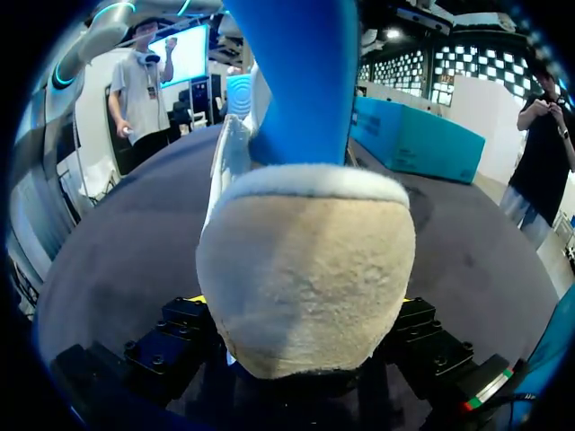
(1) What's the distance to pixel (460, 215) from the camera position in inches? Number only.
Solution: 9.1
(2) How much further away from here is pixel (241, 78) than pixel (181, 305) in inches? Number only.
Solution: 87.3
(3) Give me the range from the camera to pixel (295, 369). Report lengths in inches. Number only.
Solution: 1.9
